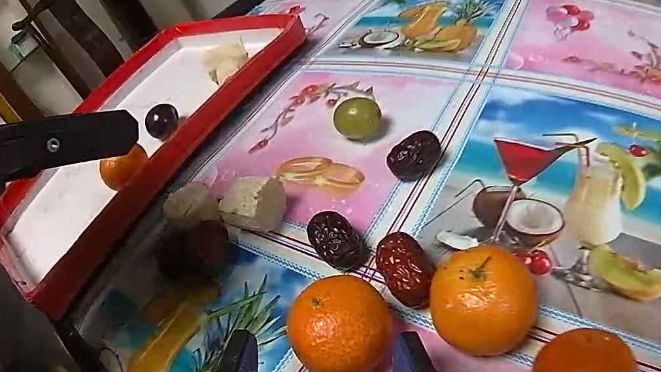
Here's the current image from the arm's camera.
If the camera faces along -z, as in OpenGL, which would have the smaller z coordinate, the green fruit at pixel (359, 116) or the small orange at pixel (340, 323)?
the green fruit
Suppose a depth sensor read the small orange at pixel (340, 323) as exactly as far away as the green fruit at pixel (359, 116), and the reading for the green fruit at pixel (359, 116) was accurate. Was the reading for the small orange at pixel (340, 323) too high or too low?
too high
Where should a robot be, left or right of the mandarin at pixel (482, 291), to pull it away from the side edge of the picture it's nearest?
left
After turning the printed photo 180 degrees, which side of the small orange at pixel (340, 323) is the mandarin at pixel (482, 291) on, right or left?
left
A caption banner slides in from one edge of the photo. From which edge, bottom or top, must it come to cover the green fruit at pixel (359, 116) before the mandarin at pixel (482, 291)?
top
